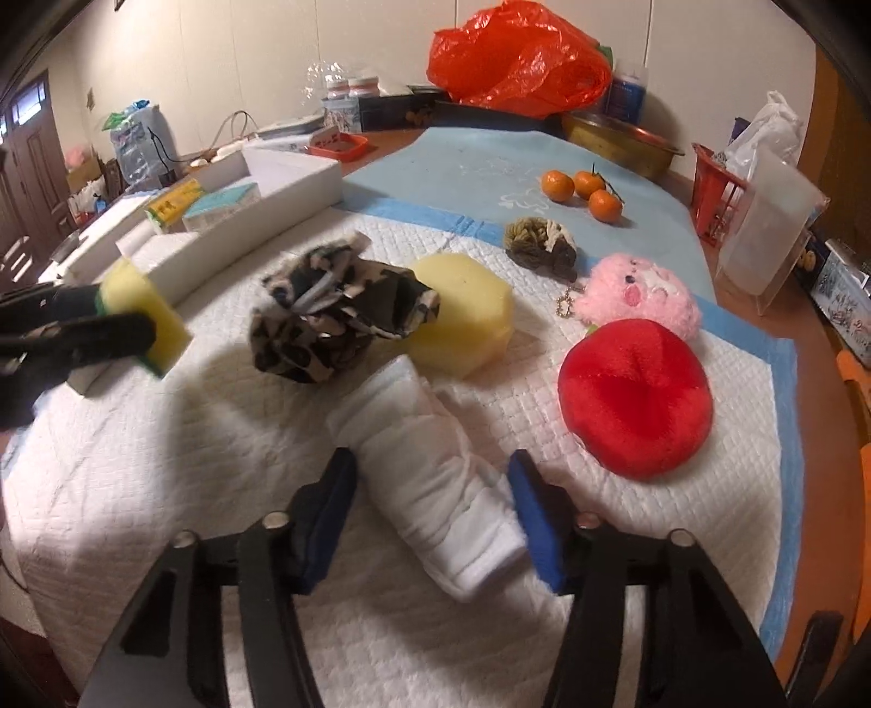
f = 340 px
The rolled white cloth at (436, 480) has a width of 0.04 meters.
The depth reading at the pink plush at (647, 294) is 0.15 meters.
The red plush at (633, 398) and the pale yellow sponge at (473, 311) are 0.08 meters apart.
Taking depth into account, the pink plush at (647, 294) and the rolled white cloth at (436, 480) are 0.14 meters apart.
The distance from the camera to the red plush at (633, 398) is 0.11 meters.
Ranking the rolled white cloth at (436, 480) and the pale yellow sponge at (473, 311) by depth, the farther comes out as the pale yellow sponge.
